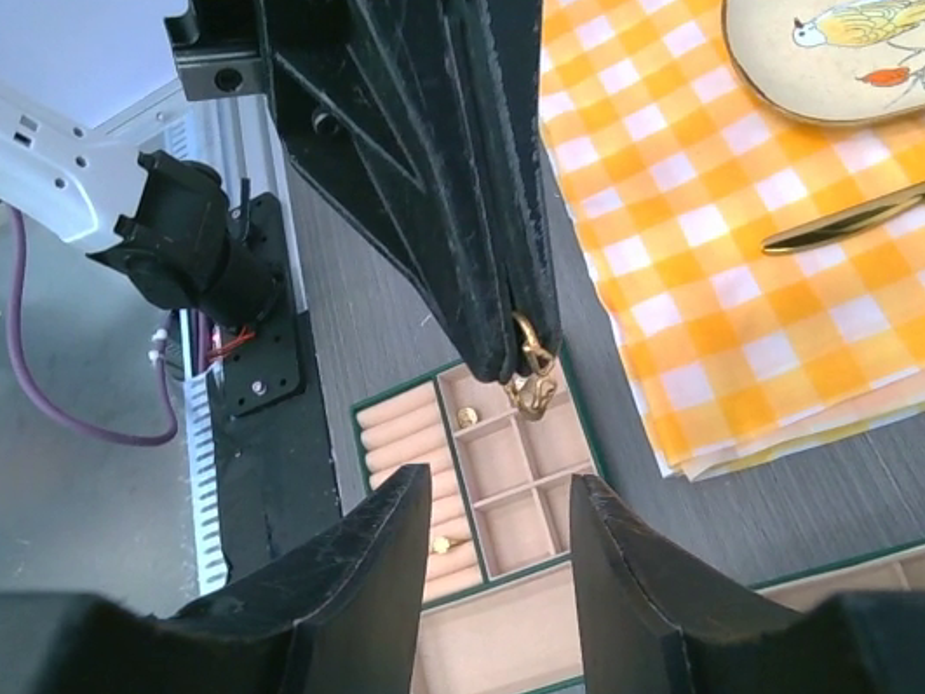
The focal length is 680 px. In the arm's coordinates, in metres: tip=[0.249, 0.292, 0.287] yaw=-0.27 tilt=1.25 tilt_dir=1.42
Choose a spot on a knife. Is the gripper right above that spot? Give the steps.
Knife: at (906, 201)
Spot straight below the gripper: (658, 596)
Gap right in the picture ~ 0.163 m
Gap up in the picture ~ 0.220 m
Picture right, in the arm's axes = (cos(yaw), sin(yaw)) = (cos(-0.27), sin(-0.27)) = (0.964, -0.267)
Picture up, in the arm's axes = (-sin(yaw), cos(yaw)) = (0.267, 0.964)
Move = gap right * picture right + gap up * picture up = 0.163 * (0.964, -0.267) + 0.220 * (0.267, 0.964) = (0.216, 0.169) m
Target = tip + move = (0.249, 0.292) + (0.216, 0.169) = (0.465, 0.461) m
Distance to move = sqrt(0.216**2 + 0.169**2) = 0.274 m
Lined up (within 0.02 m)? 0.274 >= 0.02, so no
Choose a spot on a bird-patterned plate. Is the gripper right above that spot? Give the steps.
Bird-patterned plate: at (873, 49)
Spot straight below the gripper: (658, 596)
Gap right in the picture ~ 0.162 m
Gap up in the picture ~ 0.329 m
Picture right, in the arm's axes = (cos(yaw), sin(yaw)) = (cos(-0.27), sin(-0.27)) = (0.964, -0.267)
Picture up, in the arm's axes = (-sin(yaw), cos(yaw)) = (0.267, 0.964)
Move = gap right * picture right + gap up * picture up = 0.162 * (0.964, -0.267) + 0.329 * (0.267, 0.964) = (0.244, 0.274) m
Target = tip + move = (0.249, 0.292) + (0.244, 0.274) = (0.493, 0.566) m
Distance to move = sqrt(0.244**2 + 0.274**2) = 0.367 m
Lined up (within 0.02 m)? 0.367 >= 0.02, so no
